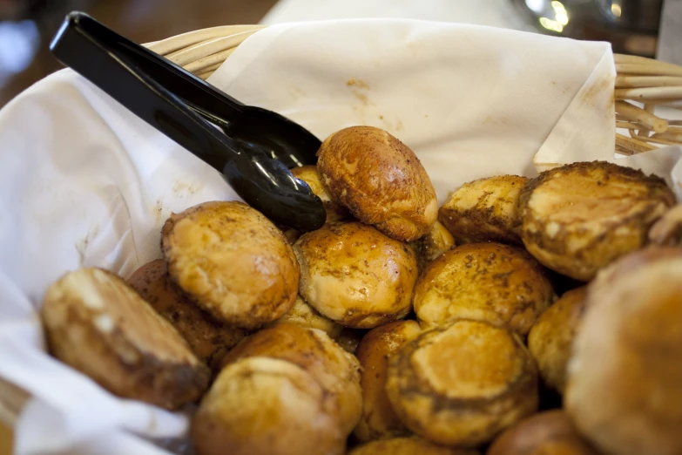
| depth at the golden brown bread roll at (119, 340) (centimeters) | 33.0 |
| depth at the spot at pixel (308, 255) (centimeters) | 44.2 |
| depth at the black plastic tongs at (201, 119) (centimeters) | 42.0 |
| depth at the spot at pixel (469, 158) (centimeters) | 50.8 |
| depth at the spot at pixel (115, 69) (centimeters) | 39.7 |
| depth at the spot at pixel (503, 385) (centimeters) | 35.3 |
